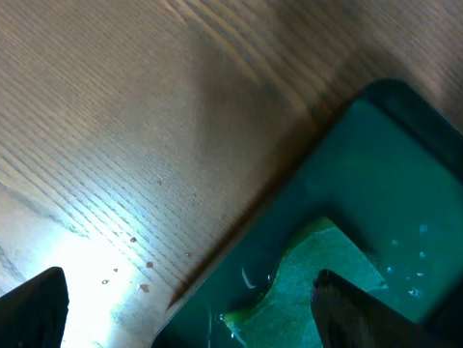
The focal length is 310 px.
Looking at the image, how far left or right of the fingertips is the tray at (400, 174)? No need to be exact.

0.17 m to the right

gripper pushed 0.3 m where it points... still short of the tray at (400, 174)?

no

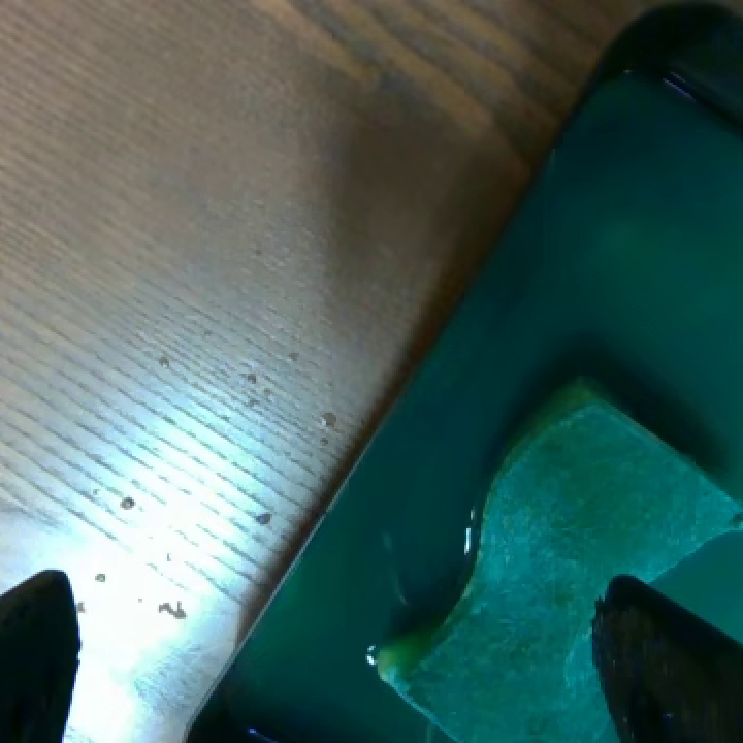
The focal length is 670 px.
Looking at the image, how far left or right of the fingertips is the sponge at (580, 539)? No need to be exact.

0.07 m to the right

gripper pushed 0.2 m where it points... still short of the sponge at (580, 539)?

no

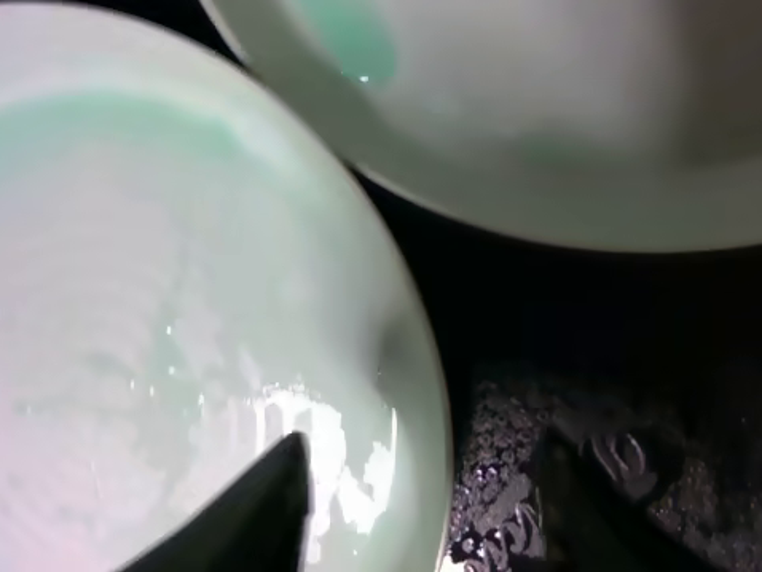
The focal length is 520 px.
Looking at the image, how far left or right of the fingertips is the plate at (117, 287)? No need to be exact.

0.07 m to the left

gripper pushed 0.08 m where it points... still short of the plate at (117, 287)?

no

